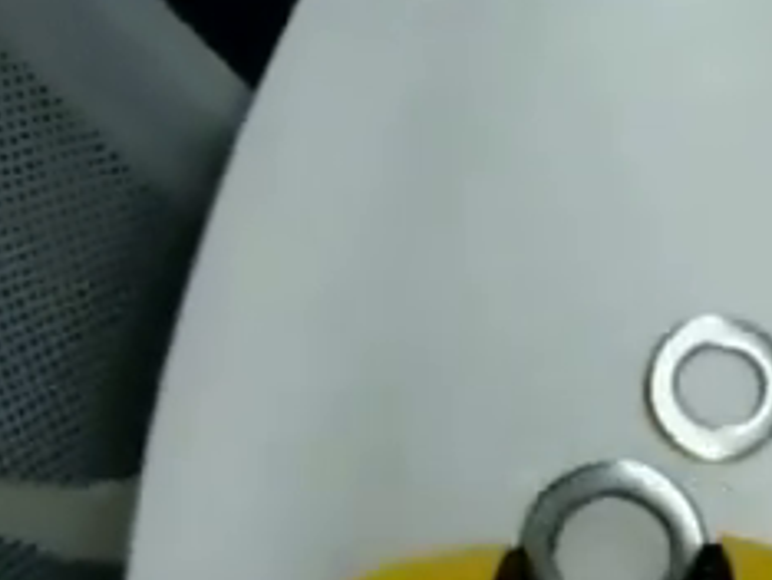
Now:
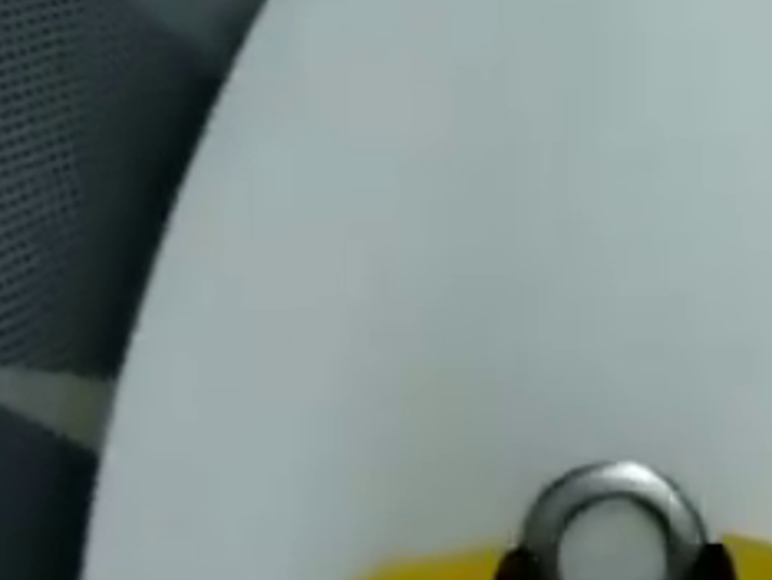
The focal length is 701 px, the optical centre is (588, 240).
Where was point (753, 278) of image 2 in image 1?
[739, 422]
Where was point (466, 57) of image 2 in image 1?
[450, 209]
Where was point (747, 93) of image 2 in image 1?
[722, 239]
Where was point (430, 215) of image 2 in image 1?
[431, 375]
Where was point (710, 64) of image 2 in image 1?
[686, 210]
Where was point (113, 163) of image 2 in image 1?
[98, 304]
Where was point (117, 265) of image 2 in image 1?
[109, 405]
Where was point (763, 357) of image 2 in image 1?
[752, 495]
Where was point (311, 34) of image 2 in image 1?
[292, 179]
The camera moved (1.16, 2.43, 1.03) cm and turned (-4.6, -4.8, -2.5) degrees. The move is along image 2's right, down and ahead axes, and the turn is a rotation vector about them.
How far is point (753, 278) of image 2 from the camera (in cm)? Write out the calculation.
Match in image 1: (739, 422)
Lens distortion: too large to triangulate
Depth by eye ≈ 15.0 cm
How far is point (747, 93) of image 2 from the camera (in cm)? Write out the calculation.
Match in image 1: (722, 239)
Lens distortion: small
With the camera's turn undone = (722, 239) rotated by (4.6, 4.8, 2.5) degrees = (786, 189)
Parallax in y = 189 - 93 = 96 px
Pixels from centre = 189 - 240 = -51 px
Depth = (focal length * move down - pixels from centre * move ahead) / parallax = (701 * 2.43 - (-51) * 1.03) / 96 = (1703.43 - (-52.53)) / 96 = 1755.96 / 96 = 18.3 cm
